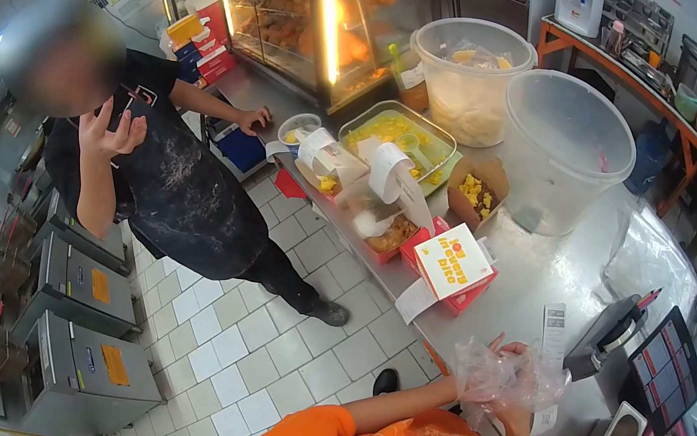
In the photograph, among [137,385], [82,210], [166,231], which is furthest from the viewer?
[137,385]

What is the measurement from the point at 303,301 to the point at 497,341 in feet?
3.267

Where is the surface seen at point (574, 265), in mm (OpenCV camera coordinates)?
(514, 96, 528)

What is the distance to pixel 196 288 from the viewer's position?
1.626 m

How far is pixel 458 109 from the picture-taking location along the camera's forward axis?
67.1 cm

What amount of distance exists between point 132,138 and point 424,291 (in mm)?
548

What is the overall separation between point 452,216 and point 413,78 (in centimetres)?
39.0

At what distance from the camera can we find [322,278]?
153.1cm

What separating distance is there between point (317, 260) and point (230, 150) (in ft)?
2.839

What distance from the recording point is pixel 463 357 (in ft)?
1.096

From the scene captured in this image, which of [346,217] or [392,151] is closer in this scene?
[392,151]

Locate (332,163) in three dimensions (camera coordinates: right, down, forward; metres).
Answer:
(-0.033, -0.115, 0.631)

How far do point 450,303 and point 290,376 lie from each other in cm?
106.1

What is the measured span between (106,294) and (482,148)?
1852 mm

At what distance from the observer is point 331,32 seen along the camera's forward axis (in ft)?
2.243

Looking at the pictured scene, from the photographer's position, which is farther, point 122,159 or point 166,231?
point 166,231

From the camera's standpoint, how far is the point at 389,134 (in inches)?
31.43

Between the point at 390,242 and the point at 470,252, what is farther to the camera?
the point at 390,242

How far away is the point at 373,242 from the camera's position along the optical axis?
614 mm

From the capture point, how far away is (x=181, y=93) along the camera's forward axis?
812mm

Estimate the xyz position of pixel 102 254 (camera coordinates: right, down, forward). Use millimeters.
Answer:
(-1568, 210, 1437)

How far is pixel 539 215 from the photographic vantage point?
543mm

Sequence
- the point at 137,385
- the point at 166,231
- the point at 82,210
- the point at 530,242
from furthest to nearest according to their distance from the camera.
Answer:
the point at 137,385 > the point at 166,231 > the point at 530,242 > the point at 82,210
